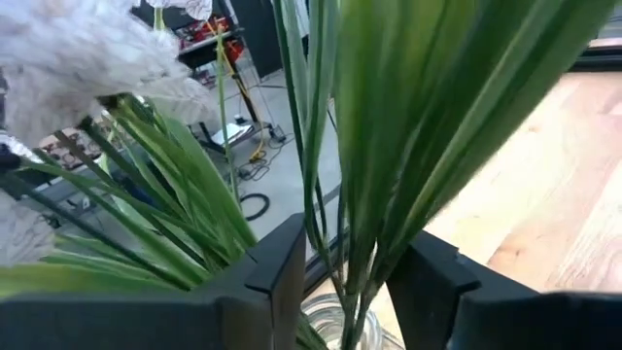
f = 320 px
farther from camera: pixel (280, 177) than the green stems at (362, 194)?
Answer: Yes.
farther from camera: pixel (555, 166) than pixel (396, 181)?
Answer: Yes.
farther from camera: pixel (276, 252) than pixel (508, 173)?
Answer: No.
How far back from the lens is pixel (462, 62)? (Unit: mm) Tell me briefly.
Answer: 62mm or so.
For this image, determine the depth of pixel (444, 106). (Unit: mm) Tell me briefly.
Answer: That's 66mm.
